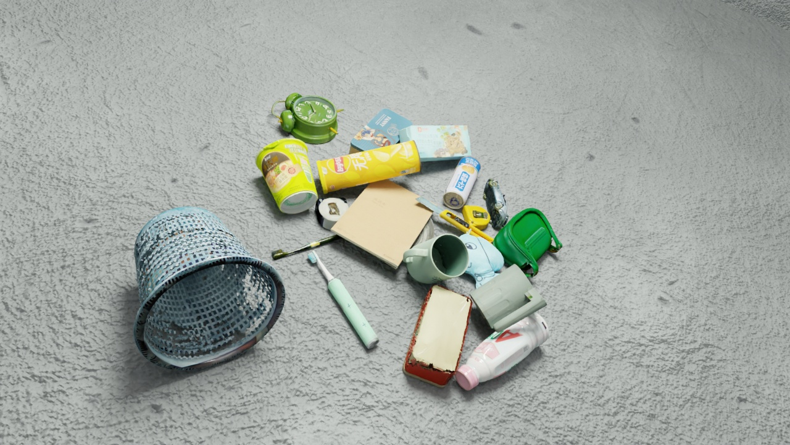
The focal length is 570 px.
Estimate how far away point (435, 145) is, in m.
1.282
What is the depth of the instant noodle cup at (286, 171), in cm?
114.3
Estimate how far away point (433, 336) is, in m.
0.966
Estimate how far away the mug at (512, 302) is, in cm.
104.0
